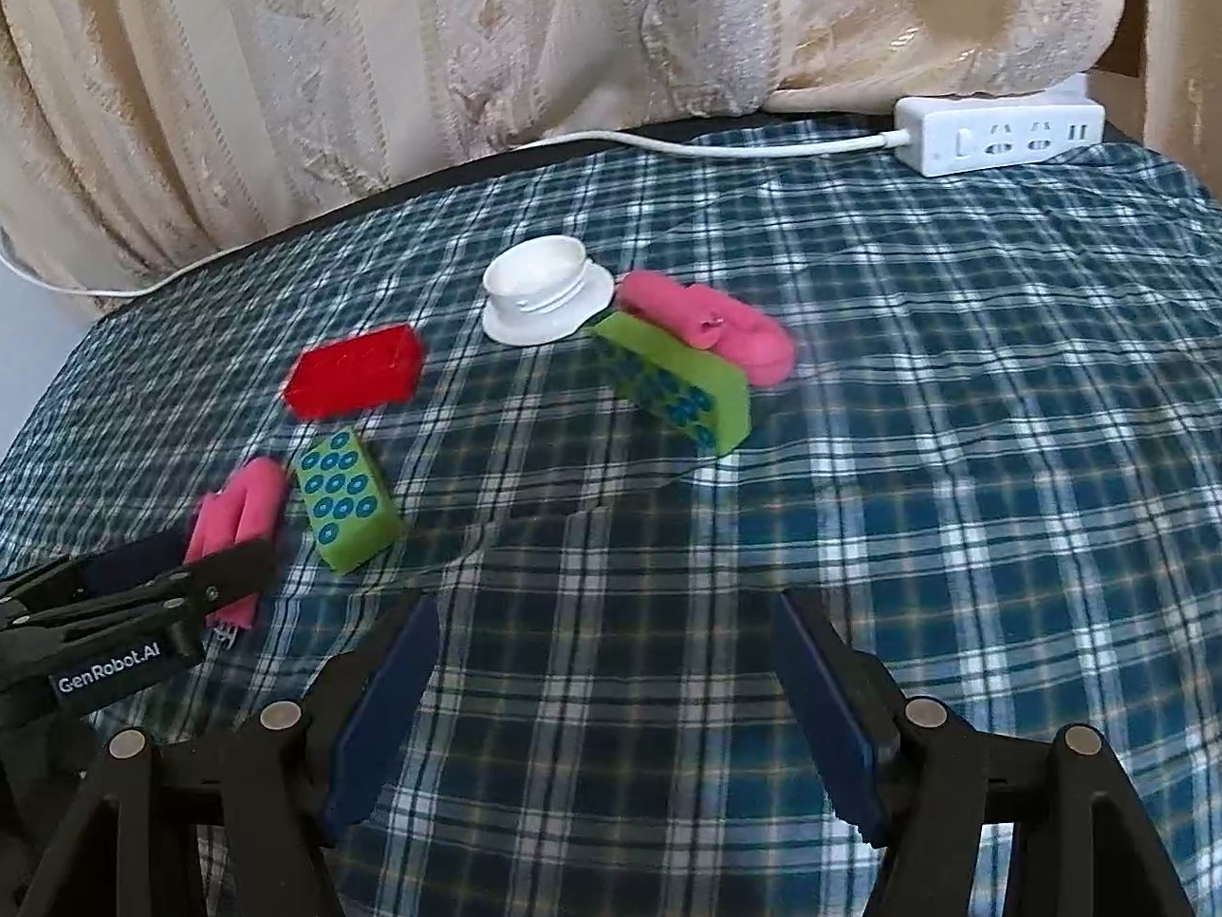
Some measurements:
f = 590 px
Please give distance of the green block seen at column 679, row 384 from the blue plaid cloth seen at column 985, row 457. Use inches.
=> ~4.2 in.
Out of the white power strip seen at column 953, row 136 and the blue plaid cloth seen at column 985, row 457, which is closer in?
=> The blue plaid cloth.
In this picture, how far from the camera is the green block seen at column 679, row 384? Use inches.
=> ~7.3 in.
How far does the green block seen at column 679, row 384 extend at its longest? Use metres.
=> ~0.064 m.
